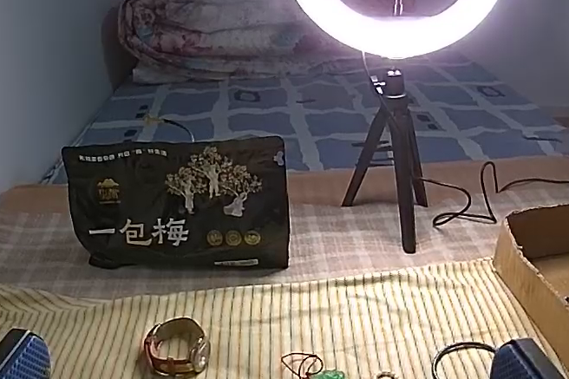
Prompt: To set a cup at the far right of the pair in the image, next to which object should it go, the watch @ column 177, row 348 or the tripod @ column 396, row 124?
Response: The tripod.

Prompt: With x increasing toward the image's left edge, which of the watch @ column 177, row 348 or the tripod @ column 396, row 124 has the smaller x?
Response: The tripod.

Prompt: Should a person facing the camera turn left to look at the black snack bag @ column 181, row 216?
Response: No.

